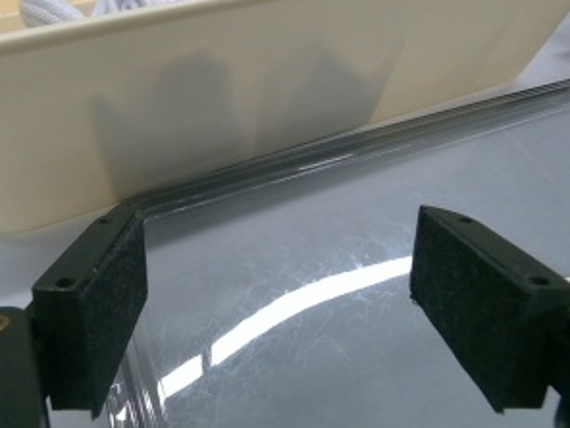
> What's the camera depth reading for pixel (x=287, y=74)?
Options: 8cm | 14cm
14cm
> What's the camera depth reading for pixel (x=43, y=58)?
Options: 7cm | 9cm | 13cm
9cm
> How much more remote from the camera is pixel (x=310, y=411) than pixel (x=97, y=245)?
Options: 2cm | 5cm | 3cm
5cm
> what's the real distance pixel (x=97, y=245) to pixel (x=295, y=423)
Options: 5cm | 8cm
8cm
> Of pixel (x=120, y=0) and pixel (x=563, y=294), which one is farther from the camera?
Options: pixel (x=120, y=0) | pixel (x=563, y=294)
pixel (x=120, y=0)
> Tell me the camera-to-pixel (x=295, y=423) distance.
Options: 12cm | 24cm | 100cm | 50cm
12cm
